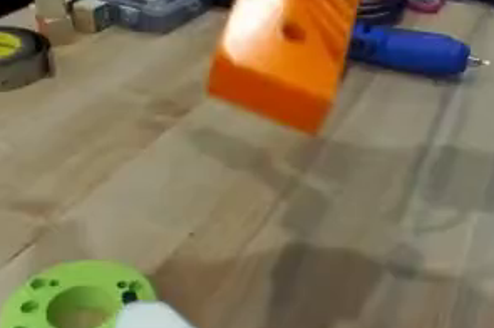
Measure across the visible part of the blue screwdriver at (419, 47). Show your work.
Actual span ~ 4.3 cm
Edges: (416, 72), (422, 32)
Span in the image = sqrt((422 - 416)**2 + (72 - 32)**2) = 40 px
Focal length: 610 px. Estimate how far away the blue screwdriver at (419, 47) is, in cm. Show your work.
Distance = focal length * actual span / span in the image = 610 * 4.3 / 40 = 65.6 cm
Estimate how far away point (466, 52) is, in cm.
66.6
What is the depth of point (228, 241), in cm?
43.7
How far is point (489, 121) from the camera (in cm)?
61.5
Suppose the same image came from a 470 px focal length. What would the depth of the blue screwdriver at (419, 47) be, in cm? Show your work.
Distance = focal length * actual span / span in the image = 470 * 4.3 / 40 = 50.5 cm
